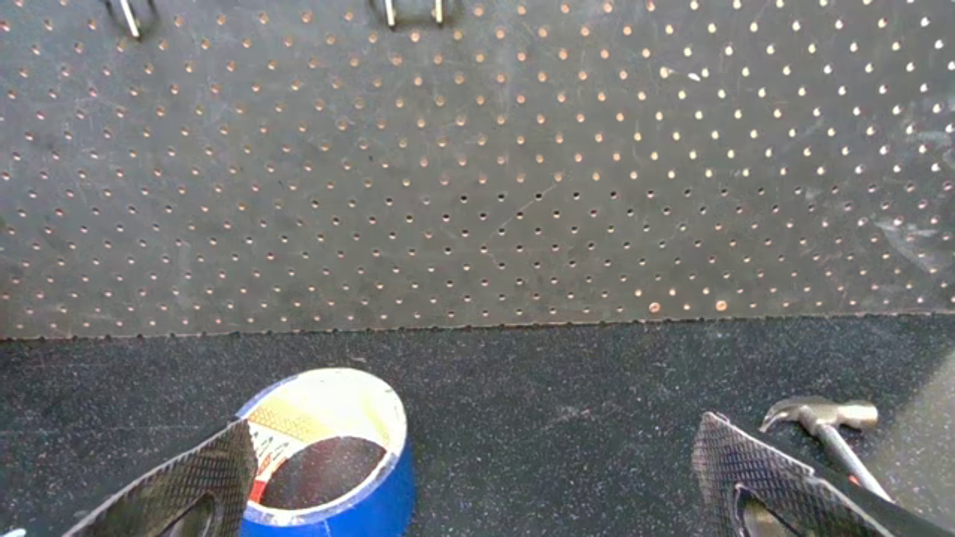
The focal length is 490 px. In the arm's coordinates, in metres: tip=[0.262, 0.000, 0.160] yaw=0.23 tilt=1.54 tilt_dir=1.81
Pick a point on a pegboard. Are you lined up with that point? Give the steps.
Pegboard: pixel (290, 166)
Where the gripper would land if lowered straight down: below the picture
Gap right in the picture: about -0.133 m
Gap up in the picture: about 0.250 m
Picture right, in the arm's axes = (cos(yaw), sin(yaw)) = (cos(0.23), sin(0.23)) = (0.974, 0.228)
Picture up, in the arm's axes = (-sin(yaw), cos(yaw)) = (-0.228, 0.974)
Move = gap right * picture right + gap up * picture up = -0.133 * (0.974, 0.228) + 0.250 * (-0.228, 0.974) = (-0.187, 0.213) m
New position = tip + move = (0.262, 0.000) + (-0.187, 0.213) = (0.075, 0.213) m
Length of the move = sqrt((-0.187)^2 + 0.213^2) = 0.283 m
Lined up (within 0.02 m)? 0.283 >= 0.02, so no
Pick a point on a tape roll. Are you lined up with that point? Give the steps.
Tape roll: pixel (330, 404)
Where the gripper would land if lowered straight down: below the picture
Gap right in the picture: about -0.091 m
Gap up in the picture: about 0.134 m
Picture right, in the arm's axes = (cos(yaw), sin(yaw)) = (cos(0.23), sin(0.23)) = (0.974, 0.228)
Picture up, in the arm's axes = (-sin(yaw), cos(yaw)) = (-0.228, 0.974)
Move = gap right * picture right + gap up * picture up = -0.091 * (0.974, 0.228) + 0.134 * (-0.228, 0.974) = (-0.119, 0.110) m
New position = tip + move = (0.262, 0.000) + (-0.119, 0.110) = (0.143, 0.110) m
Length of the move = sqrt((-0.119)^2 + 0.110^2) = 0.162 m
Lined up (within 0.02 m)? 0.162 >= 0.02, so no
